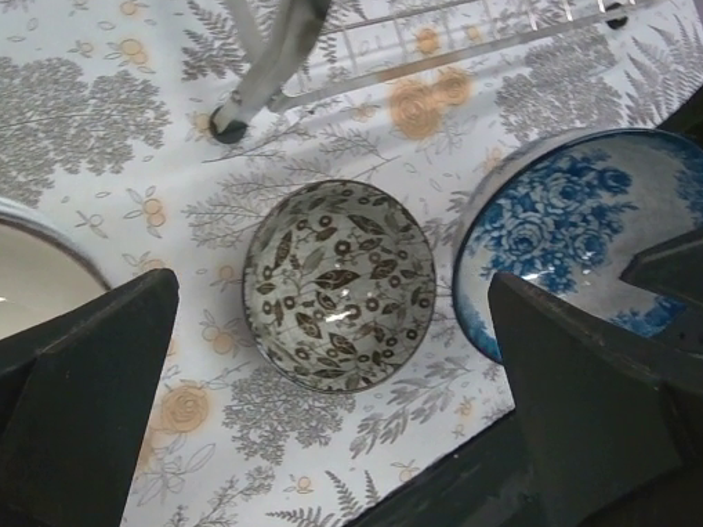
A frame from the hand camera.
Align with the blue-flowered bowl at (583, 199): left or right?
right
how far do I still have to push forward to be even with the blue-flowered bowl
about 8.6 centimeters
